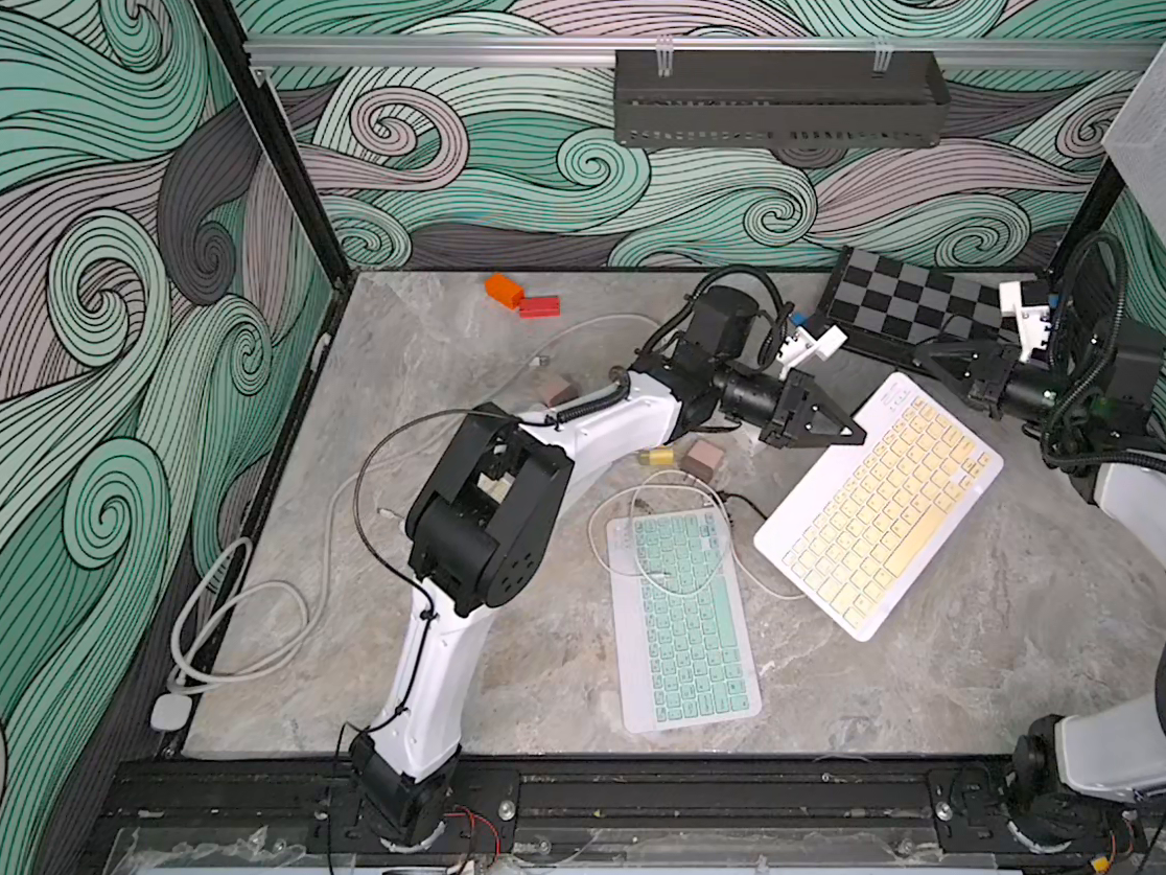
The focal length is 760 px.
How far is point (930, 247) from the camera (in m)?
1.255
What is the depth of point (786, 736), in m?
0.799
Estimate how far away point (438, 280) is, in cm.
123.2
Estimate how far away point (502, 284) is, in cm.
121.7
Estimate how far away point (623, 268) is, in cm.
127.9
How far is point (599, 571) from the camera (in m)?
0.910
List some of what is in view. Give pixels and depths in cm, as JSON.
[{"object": "pink charger with black cable", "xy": [702, 460], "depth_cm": 99.3}, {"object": "green wireless keyboard", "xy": [688, 654], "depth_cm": 85.0}, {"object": "orange block", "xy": [499, 286], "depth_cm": 121.0}]
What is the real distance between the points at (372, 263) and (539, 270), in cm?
28.6
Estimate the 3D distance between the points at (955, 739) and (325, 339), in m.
1.014
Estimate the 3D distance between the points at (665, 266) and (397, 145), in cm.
45.4
